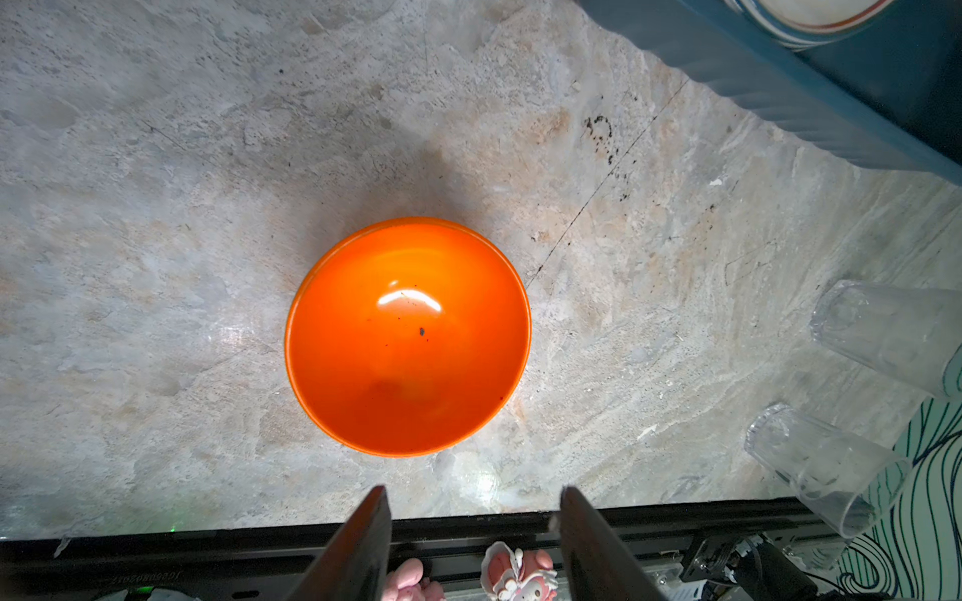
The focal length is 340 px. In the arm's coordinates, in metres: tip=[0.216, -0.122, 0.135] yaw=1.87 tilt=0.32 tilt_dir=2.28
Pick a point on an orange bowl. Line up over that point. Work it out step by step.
Orange bowl: pixel (409, 336)
Where the gripper would land: (410, 330)
Offset right in the picture ≈ -0.001 m
Offset up in the picture ≈ -0.004 m
Picture right, in the arm's axes = (cos(yaw), sin(yaw)) = (cos(1.87), sin(1.87)) = (-0.295, 0.956)
Picture up, in the arm's axes = (-sin(yaw), cos(yaw)) = (-0.956, -0.295)
Move = offset right × picture right + offset up × picture up = -0.001 × (-0.295, 0.956) + (-0.004) × (-0.956, -0.295) = (0.004, 0.000) m
New position = tip + move = (0.216, -0.122) + (0.004, 0.000) = (0.220, -0.122) m
Length of the move = √(0.004² + 0.000²) = 0.004 m
Lined up before the move (within 0.02 m)? 0.004 < 0.02, so yes
